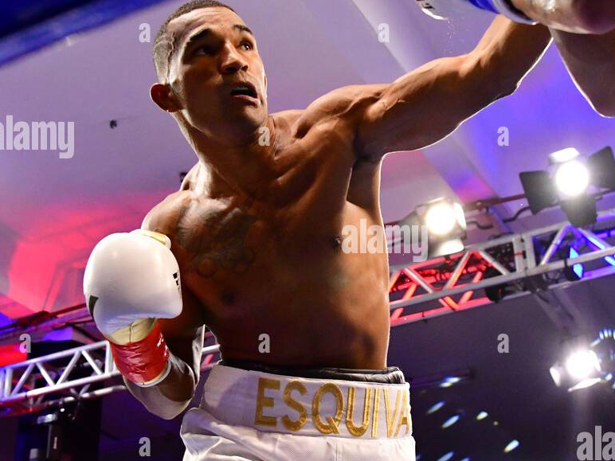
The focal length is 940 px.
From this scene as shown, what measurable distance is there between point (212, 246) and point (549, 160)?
4.06 metres

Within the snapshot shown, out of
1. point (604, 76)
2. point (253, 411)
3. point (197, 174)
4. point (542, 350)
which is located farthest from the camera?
point (542, 350)

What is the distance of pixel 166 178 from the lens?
6.24 meters

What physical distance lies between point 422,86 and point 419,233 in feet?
12.1

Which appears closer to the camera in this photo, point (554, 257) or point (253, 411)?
point (253, 411)

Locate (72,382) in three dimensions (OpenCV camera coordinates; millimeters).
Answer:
(-1494, 975, 6091)

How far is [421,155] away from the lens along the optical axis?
5.79 meters

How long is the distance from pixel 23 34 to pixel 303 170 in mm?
620

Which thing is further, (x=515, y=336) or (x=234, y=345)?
(x=515, y=336)

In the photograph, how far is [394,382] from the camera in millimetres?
1935

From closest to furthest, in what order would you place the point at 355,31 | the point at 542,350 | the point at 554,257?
1. the point at 355,31
2. the point at 554,257
3. the point at 542,350

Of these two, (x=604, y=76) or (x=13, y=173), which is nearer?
(x=604, y=76)

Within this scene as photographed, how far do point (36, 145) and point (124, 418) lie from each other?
3332 millimetres

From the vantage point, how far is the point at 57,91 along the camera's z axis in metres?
5.66

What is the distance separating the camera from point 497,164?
19.3 ft

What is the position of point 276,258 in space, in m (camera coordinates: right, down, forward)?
(-0.06, 0.06, 1.93)

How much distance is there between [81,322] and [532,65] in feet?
17.2

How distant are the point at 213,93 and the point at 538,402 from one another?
621cm

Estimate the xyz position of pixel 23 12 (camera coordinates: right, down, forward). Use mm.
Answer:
(-552, -425, 1908)

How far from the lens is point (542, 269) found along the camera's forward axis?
528 cm

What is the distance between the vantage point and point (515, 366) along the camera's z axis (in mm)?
7350

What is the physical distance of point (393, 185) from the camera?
6181mm

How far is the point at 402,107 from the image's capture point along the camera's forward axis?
2008 mm
